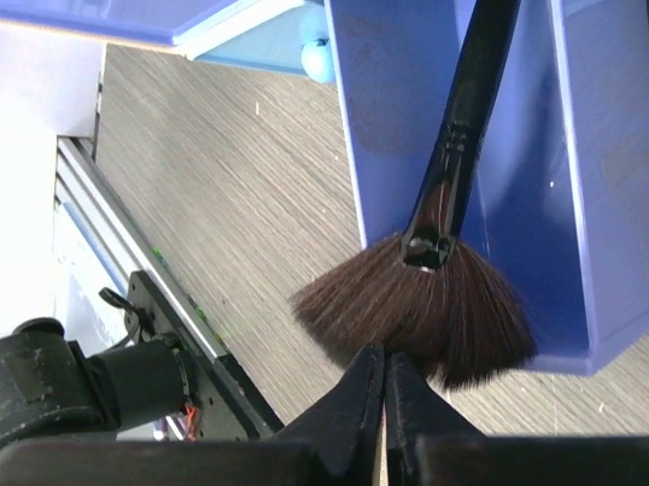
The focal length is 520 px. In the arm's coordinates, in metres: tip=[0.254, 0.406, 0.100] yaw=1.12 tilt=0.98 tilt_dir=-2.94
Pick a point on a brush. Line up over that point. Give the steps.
Brush: pixel (419, 298)
Where the gripper would land: (527, 313)
Error right in the image ≈ 0.007 m, after correcting for the viewing angle (in raw pixels, the point is left of the landing spot)
Error up in the image ≈ 0.017 m
Image right, in the arm's axes = (cos(yaw), sin(yaw)) = (cos(1.12), sin(1.12)) = (0.436, 0.900)
Image up, in the arm's axes = (-sin(yaw), cos(yaw)) = (-0.900, 0.436)
Move = error right × image right + error up × image up = 0.007 × (0.436, 0.900) + 0.017 × (-0.900, 0.436) = (-0.012, 0.014) m
Goal = tip + move = (0.254, 0.406) + (-0.012, 0.014) = (0.242, 0.420) m
Distance to move = √((-0.012)² + 0.014²) = 0.018 m
Lined up before the move (within 0.02 m)? 0.018 < 0.02, so yes
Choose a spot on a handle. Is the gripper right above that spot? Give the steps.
Handle: pixel (436, 220)
Where the gripper would land: (527, 313)
Error right in the image ≈ 0.009 m, after correcting for the viewing angle (in raw pixels, the point is left of the landing spot)
Error up in the image ≈ 0.039 m
Image right, in the arm's axes = (cos(yaw), sin(yaw)) = (cos(1.12), sin(1.12)) = (0.436, 0.900)
Image up, in the arm's axes = (-sin(yaw), cos(yaw)) = (-0.900, 0.436)
Move = error right × image right + error up × image up = 0.009 × (0.436, 0.900) + 0.039 × (-0.900, 0.436) = (-0.031, 0.025) m
Goal = tip + move = (0.254, 0.406) + (-0.031, 0.025) = (0.223, 0.431) m
Distance to move = √((-0.031)² + 0.025²) = 0.040 m
Lined up (within 0.02 m)? 0.040 ≥ 0.02, so no
